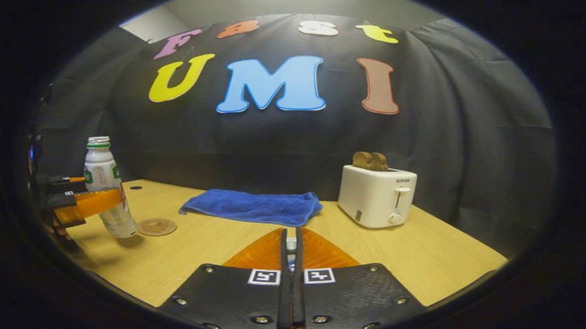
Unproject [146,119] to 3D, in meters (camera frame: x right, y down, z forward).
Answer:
(-0.672, -0.239, 0.577)

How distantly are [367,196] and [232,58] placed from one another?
2.361ft

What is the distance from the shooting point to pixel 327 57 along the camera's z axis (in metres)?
0.527

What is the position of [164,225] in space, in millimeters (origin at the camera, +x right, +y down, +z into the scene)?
(-278, 153, 285)

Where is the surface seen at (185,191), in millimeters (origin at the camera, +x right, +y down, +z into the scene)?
(-413, 119, 585)

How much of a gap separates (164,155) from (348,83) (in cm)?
78.9

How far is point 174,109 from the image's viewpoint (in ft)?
1.909

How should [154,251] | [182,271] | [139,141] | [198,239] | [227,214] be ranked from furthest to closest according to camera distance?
[139,141]
[227,214]
[198,239]
[154,251]
[182,271]

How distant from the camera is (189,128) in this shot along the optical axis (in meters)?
0.587

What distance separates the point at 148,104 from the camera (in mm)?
568

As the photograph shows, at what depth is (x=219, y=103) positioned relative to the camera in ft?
1.858

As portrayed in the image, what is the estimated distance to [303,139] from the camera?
56.2 cm

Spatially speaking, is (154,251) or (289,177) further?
(289,177)

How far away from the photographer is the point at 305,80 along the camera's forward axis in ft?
1.767

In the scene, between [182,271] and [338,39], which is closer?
[182,271]

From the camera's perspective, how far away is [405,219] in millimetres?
340

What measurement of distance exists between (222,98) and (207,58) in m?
0.269

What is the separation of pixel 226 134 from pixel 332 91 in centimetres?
40.2

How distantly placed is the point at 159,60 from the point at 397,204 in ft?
3.882

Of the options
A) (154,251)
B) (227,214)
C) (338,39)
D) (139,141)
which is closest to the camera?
(154,251)

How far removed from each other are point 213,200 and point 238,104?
376 mm

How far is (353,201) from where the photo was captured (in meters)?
0.433

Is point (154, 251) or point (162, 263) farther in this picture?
point (154, 251)
